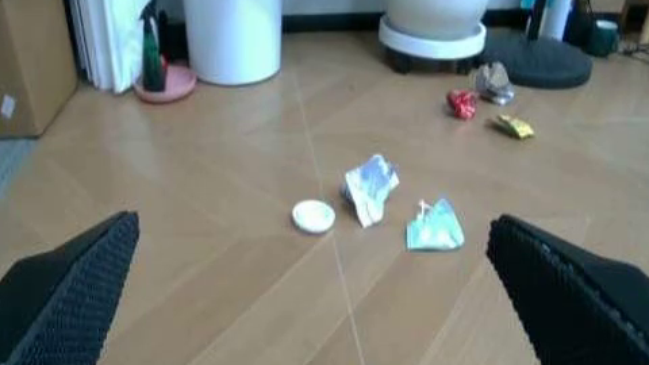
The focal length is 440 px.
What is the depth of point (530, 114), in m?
1.371
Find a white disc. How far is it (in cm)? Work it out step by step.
Location: (313, 214)
Edges: (292, 216), (334, 216)
Apparent size = 334 - 292 = 42 px
Physical size ≈ 9.3 cm
Distance from the camera = focal length * physical size / apparent size = 440 * 9.3 / 42 = 97.4 cm
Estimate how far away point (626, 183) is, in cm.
108.7
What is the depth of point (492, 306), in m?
0.794
